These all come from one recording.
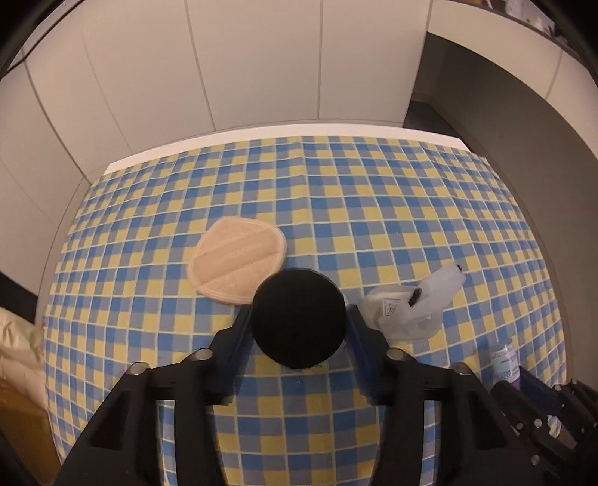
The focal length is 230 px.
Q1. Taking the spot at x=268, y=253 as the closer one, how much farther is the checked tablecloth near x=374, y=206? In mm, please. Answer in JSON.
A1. {"estimate_mm": 34}

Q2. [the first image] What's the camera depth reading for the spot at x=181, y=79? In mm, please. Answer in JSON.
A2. {"estimate_mm": 633}

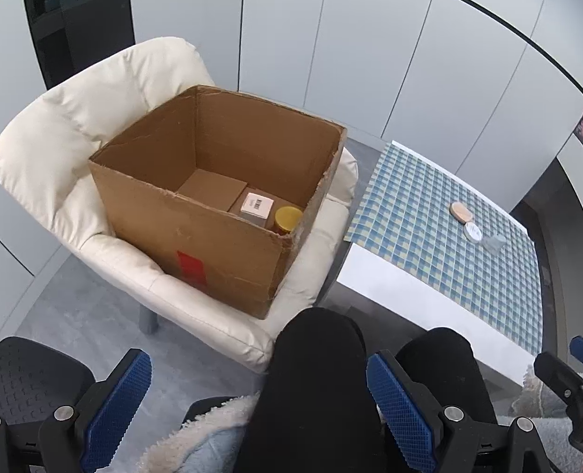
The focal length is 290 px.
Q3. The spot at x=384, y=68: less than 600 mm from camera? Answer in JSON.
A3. {"estimate": false}

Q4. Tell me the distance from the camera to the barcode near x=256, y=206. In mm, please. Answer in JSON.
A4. {"estimate_mm": 531}

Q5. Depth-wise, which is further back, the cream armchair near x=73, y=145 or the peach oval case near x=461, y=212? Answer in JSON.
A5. {"estimate": "peach oval case"}

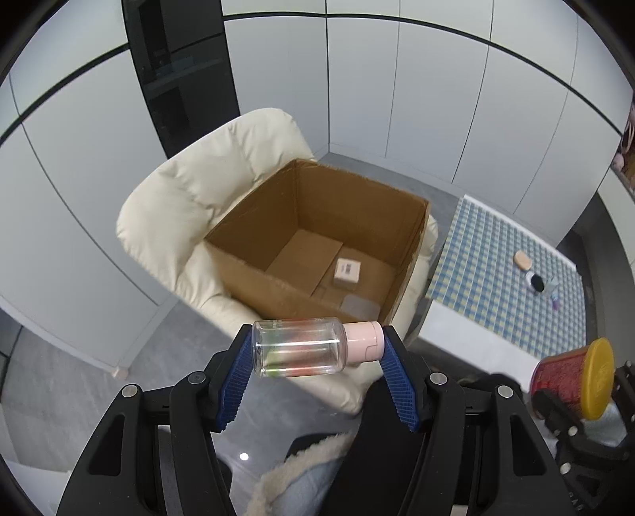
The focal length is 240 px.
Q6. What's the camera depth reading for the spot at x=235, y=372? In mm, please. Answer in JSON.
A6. {"estimate_mm": 82}

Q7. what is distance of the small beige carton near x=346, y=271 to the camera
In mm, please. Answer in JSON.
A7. {"estimate_mm": 518}

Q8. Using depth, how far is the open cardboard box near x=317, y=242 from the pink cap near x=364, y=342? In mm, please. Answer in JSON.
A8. {"estimate_mm": 528}

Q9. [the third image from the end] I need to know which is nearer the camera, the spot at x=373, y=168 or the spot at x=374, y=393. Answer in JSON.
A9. {"estimate": "spot at x=374, y=393"}

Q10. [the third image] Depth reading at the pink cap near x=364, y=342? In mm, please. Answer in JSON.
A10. {"estimate_mm": 104}

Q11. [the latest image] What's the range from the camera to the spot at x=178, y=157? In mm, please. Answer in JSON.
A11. {"estimate_mm": 407}

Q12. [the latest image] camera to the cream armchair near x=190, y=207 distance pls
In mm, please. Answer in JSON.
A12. {"estimate_mm": 432}

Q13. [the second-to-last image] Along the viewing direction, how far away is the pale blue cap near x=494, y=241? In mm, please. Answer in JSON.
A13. {"estimate_mm": 589}

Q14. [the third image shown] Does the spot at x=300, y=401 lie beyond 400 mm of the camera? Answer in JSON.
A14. {"estimate": true}

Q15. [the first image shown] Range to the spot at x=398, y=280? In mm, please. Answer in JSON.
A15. {"estimate_mm": 138}

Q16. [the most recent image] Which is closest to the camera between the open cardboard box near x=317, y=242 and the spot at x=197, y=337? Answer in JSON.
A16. {"estimate": "open cardboard box near x=317, y=242"}

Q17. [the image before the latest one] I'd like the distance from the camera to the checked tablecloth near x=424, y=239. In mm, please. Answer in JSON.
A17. {"estimate_mm": 582}

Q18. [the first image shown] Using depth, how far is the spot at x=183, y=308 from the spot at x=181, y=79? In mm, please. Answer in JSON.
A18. {"estimate_mm": 963}

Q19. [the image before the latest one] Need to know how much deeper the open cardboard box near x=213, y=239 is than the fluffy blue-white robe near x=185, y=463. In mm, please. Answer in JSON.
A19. {"estimate_mm": 115}

